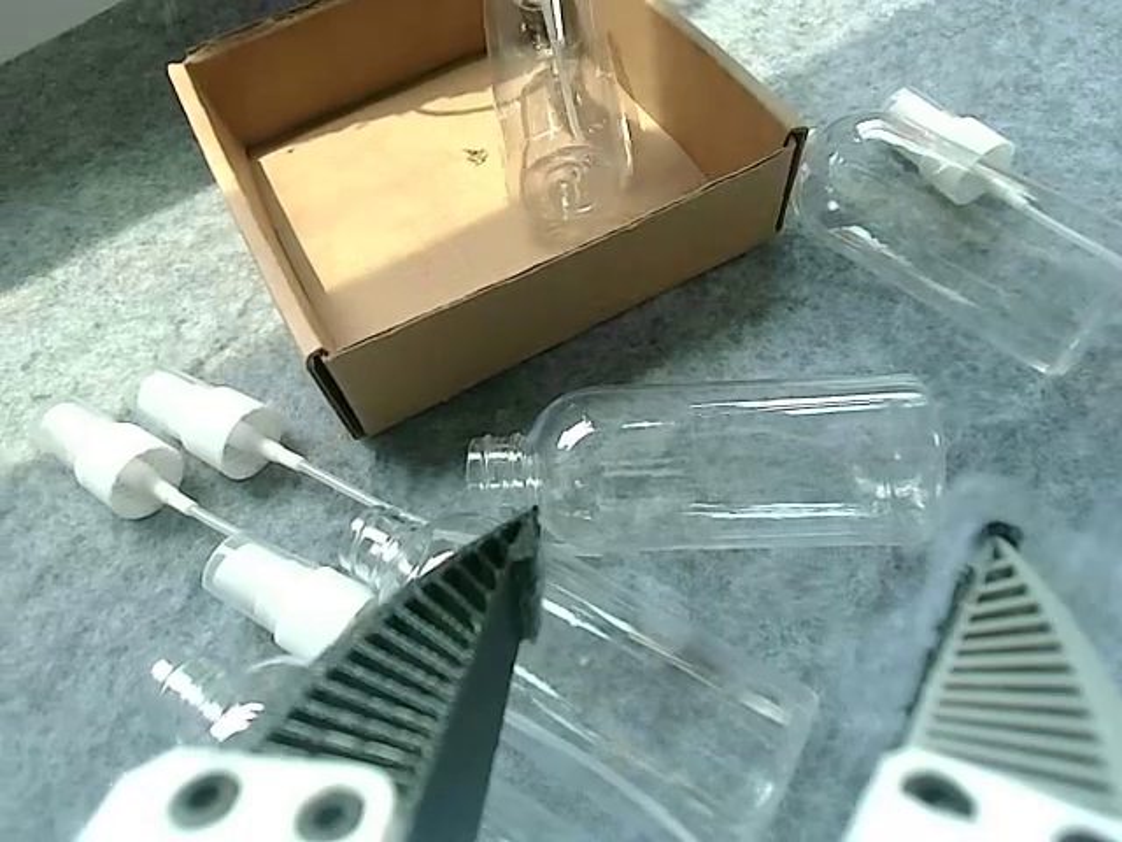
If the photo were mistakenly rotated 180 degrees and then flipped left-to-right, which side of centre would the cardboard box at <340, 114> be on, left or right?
left
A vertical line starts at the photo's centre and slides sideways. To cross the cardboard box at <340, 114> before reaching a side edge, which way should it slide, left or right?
left
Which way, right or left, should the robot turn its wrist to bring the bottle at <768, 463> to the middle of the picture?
right
